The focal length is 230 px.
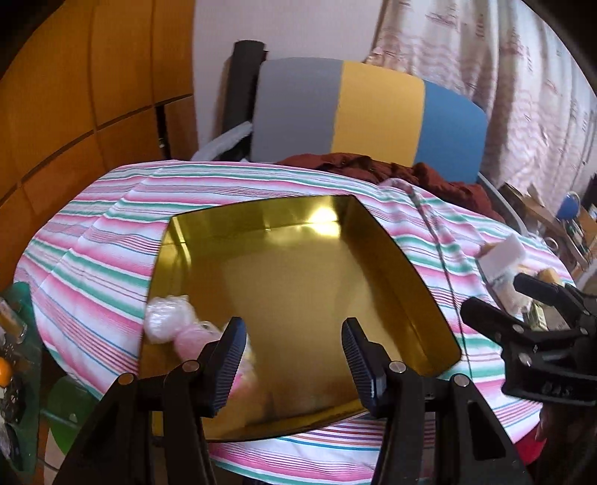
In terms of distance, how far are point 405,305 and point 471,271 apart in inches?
6.76

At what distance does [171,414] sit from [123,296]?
0.27 m

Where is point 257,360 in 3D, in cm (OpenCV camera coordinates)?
(-3.5, 9.7, 20.5)

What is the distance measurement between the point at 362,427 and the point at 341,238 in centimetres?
25.6

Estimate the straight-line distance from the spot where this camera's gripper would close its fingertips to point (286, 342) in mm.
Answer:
103

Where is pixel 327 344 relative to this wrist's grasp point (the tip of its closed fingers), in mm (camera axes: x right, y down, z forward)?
(35, 50, 90)

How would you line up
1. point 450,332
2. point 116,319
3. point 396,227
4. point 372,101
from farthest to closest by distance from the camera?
1. point 372,101
2. point 396,227
3. point 116,319
4. point 450,332

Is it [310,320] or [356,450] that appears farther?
[310,320]

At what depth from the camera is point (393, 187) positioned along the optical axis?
0.50 meters

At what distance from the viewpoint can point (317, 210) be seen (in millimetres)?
341

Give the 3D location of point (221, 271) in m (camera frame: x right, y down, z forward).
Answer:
(-0.091, 0.014, 0.284)

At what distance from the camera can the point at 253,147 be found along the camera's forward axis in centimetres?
99.5

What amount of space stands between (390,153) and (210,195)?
825mm

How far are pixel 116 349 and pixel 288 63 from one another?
1.16 metres

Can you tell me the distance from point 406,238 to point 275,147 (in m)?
0.84

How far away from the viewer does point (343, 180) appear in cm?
48.5

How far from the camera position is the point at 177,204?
15.61 inches

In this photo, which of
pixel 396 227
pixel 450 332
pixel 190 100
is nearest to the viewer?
pixel 450 332

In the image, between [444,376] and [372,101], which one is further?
[372,101]

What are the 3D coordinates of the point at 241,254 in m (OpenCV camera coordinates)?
(-0.070, -0.008, 0.305)

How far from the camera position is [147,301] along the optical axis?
0.600 ft

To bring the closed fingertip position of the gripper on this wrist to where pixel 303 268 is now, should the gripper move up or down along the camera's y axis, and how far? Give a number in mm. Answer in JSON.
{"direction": "up", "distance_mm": 25}

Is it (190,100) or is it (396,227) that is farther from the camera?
(190,100)

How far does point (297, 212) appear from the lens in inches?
13.25

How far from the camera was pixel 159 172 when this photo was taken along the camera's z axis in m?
0.51

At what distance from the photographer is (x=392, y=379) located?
0.227 ft

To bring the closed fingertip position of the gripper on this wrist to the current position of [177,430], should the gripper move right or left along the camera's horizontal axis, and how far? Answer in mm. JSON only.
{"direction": "left", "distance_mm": 31}
